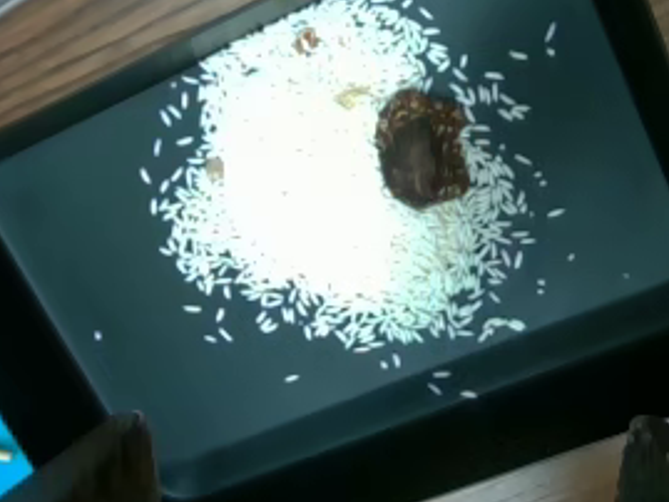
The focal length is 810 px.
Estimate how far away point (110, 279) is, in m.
0.328
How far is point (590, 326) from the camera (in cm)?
31.4
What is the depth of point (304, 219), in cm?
31.2
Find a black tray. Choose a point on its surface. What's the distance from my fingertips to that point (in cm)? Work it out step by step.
Where the fingertips would meet: at (381, 459), depth ≈ 9.5 cm
Black tray: at (299, 456), depth ≈ 34.2 cm
Forward = object depth − fingertip depth = 34.2 − 9.5 = 24.7 cm
Right of the fingertips ≈ -3.5 cm
Down from the fingertips ≈ 9.0 cm
Distance = √(forward² + right² + down²) = √(24.7² + (-3.5)² + 9.0²) = 26.5 cm
